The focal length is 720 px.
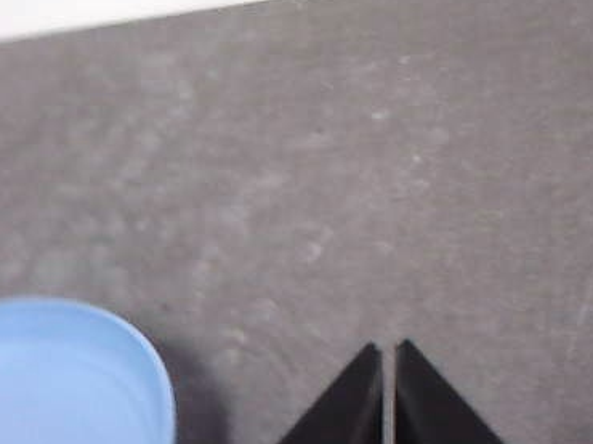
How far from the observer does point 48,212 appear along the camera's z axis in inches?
17.73

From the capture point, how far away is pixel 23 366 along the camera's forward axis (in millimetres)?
325

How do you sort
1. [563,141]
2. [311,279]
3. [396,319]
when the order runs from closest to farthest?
[396,319] < [311,279] < [563,141]

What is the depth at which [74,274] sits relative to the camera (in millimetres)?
391

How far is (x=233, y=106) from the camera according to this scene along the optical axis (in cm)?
51.9

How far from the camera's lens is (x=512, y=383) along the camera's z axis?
0.862 ft

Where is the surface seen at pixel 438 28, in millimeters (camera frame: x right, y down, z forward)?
(112, -154, 558)

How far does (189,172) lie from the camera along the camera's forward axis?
454 mm

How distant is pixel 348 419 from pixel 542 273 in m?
0.234

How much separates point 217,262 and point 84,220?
4.14 inches

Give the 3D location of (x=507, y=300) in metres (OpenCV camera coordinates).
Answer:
(0.089, 0.033, 0.298)

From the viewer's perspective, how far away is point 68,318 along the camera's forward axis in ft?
1.051

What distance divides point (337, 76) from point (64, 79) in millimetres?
249

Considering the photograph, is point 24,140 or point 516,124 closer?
point 516,124

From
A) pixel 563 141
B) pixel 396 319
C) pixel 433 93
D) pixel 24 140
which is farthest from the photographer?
pixel 24 140

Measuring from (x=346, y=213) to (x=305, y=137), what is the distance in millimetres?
97

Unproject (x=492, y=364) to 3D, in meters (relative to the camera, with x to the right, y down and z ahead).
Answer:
(0.075, 0.055, 0.273)

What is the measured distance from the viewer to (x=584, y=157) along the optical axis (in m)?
0.369

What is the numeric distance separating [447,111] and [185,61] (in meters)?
0.259

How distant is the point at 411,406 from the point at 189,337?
241mm

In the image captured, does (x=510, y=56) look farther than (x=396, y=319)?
Yes

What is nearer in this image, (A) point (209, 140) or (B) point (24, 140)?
(A) point (209, 140)

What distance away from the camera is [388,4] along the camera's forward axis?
627 millimetres
